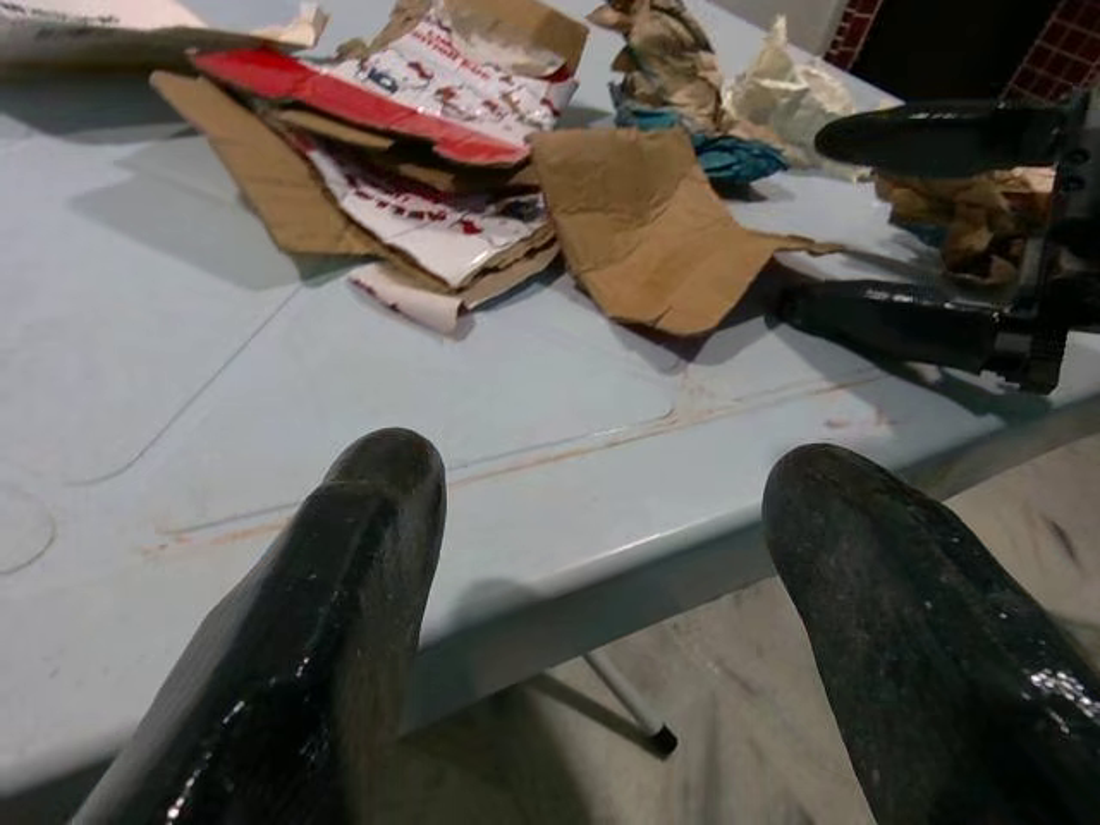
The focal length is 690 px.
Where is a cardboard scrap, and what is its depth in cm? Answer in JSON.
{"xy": [650, 241], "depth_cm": 25.6}
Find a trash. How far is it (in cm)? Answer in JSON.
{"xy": [71, 35], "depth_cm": 21.4}
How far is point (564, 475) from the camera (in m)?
0.161
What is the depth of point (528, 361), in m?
0.190
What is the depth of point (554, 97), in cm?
30.9
